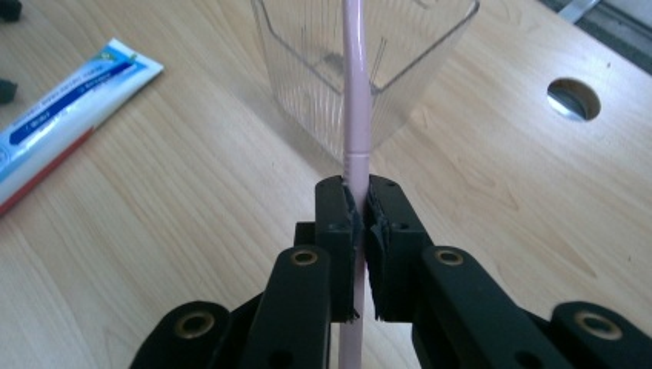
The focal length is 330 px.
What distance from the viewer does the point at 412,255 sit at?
76 millimetres

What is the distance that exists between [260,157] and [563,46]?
324mm

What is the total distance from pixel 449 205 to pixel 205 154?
20.2cm

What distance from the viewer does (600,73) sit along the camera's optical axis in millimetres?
325

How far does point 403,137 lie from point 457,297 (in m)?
0.241

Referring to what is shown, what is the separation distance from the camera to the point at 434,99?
304 millimetres

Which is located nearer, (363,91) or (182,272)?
(363,91)

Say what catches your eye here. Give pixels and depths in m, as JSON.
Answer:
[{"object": "toothbrush", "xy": [355, 99], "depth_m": 0.087}]

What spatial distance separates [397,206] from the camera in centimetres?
8.5

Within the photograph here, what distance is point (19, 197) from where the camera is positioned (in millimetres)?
246

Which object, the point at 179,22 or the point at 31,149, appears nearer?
the point at 31,149

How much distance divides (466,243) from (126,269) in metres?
0.252

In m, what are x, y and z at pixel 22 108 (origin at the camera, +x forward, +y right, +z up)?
(0.284, -0.259, 0.066)

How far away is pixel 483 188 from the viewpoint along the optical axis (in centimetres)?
27.3

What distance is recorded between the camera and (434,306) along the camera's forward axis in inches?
2.55

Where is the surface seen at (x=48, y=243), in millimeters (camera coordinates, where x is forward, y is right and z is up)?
(241, -201, -43)

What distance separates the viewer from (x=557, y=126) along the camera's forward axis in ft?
0.984

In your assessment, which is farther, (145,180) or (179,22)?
(179,22)
